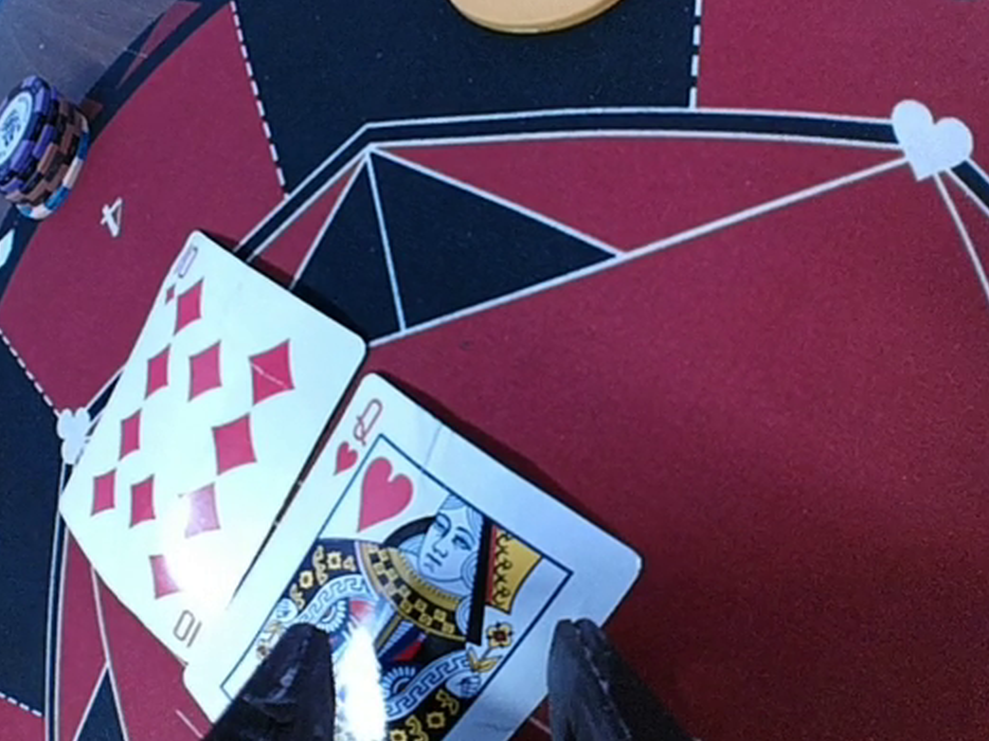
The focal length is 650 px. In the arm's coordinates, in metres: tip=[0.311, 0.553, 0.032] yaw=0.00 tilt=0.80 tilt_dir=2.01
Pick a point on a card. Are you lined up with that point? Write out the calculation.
Card: at (440, 569)
Spot straight below the gripper: (461, 641)
Gap right in the image ~ -0.003 m
Gap up in the image ~ 0.013 m
Image right, in the arm's axes = (cos(yaw), sin(yaw)) = (cos(0.00), sin(0.00)) = (1.000, 0.000)
Image up, in the arm's axes = (-sin(yaw), cos(yaw)) = (0.000, 1.000)
Move = gap right * image right + gap up * image up = -0.003 * (1.000, 0.000) + 0.013 * (0.000, 1.000) = (-0.003, 0.013) m
Target = tip + move = (0.311, 0.553) + (-0.003, 0.013) = (0.308, 0.566) m
Distance to move = sqrt((-0.003)**2 + 0.013**2) = 0.013 m
Lined up (within 0.02 m)? 0.013 < 0.02, so yes
